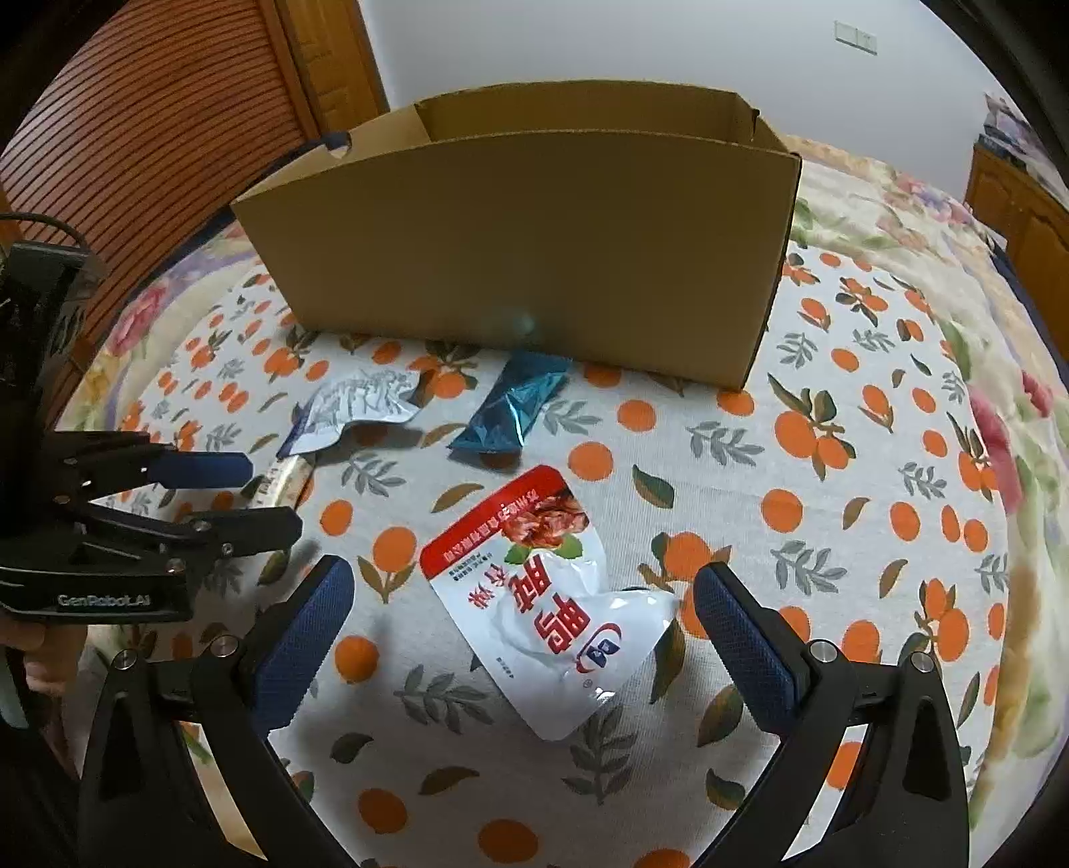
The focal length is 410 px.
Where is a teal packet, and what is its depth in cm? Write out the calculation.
Location: (502, 420)
Opposite edges: (490, 390), (534, 421)
Span in pixels = √((534 − 490)² + (421 − 390)²) = 54 px
True span ≈ 2.5 cm
Depth = focal length × true span / span in pixels = 410 × 2.5 / 54 = 19.0 cm
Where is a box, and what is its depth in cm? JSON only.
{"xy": [592, 221], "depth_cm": 14.1}
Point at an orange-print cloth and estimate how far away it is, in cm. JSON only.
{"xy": [844, 483], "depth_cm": 15.1}
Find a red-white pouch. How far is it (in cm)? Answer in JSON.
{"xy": [518, 573], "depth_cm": 14.7}
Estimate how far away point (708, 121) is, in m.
0.236
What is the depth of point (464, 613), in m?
0.147
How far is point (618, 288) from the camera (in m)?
0.166
